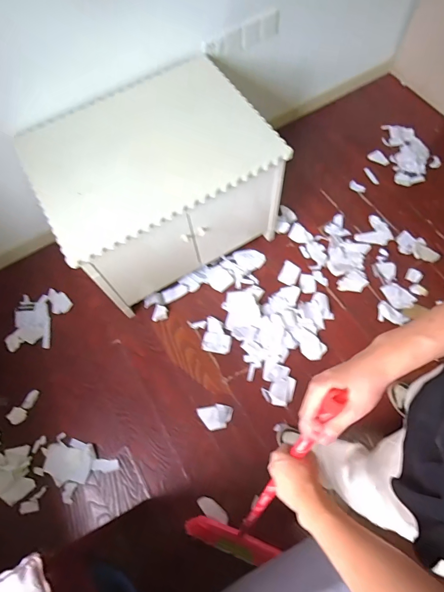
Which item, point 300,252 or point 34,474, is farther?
point 300,252

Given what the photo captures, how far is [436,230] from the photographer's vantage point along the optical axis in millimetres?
1596

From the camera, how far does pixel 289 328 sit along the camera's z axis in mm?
1432

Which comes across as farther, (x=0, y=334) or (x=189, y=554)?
(x=0, y=334)

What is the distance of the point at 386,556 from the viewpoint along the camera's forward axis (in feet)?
1.22

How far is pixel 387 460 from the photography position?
0.54 meters

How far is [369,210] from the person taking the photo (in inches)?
65.01

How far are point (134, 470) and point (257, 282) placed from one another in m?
0.89

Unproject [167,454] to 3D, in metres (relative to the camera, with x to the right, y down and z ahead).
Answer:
(-0.205, 0.590, 1.301)

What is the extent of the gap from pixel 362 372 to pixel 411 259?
4.386ft

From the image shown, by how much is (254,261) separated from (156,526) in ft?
3.51

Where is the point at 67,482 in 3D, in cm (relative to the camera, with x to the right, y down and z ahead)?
(-56.8, 68.5, 127.8)

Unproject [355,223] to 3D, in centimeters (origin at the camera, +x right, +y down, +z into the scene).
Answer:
(62.3, -34.0, 163.0)

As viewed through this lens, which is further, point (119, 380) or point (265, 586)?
point (119, 380)

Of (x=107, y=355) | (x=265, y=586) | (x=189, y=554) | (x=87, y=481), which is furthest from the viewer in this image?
(x=107, y=355)

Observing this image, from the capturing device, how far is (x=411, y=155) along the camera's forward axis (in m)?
1.76

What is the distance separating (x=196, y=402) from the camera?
136.2cm

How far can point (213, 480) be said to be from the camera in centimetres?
125.1

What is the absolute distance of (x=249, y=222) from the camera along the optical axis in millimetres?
1542

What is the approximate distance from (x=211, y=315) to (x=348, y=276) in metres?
0.62

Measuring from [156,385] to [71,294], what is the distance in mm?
583

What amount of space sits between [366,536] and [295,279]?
119.1 cm

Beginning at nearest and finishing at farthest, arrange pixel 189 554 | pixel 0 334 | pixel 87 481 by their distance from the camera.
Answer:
pixel 189 554 < pixel 87 481 < pixel 0 334
